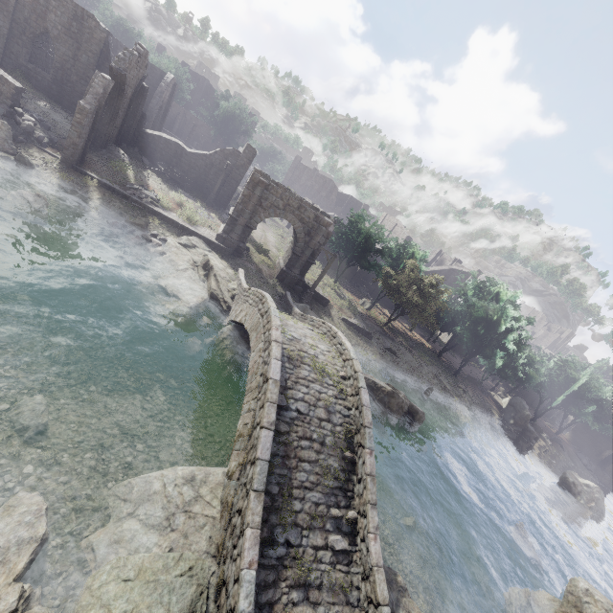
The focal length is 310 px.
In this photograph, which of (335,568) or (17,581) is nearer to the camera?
(17,581)

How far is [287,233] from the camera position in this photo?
47.0 m

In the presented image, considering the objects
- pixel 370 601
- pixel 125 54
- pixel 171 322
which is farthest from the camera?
pixel 125 54

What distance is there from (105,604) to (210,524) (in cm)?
259

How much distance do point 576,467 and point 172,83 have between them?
75914 mm

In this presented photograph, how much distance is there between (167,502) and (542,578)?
23301 mm

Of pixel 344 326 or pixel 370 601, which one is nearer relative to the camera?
pixel 370 601

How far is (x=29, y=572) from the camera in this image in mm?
5844

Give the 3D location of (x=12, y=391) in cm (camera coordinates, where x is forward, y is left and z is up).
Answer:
(892, 855, -247)

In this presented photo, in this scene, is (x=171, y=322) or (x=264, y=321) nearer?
(x=264, y=321)

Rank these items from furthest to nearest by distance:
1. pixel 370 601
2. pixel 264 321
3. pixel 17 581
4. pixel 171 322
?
pixel 171 322, pixel 264 321, pixel 370 601, pixel 17 581

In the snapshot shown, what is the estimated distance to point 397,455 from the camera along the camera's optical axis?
18859 millimetres

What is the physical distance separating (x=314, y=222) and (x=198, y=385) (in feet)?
51.5

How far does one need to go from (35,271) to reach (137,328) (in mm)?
4834

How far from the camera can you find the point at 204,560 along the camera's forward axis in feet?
23.4

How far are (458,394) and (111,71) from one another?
141 ft

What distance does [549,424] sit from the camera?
55094mm

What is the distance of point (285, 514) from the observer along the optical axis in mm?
8023

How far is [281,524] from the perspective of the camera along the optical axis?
25.7 feet

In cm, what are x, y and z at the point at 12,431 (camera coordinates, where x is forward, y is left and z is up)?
(802, 768, -327)

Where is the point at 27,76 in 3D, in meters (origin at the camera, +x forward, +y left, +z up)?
(24.88, 22.66, 18.70)

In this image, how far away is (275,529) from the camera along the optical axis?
7.70 m

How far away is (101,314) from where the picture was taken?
1362 centimetres
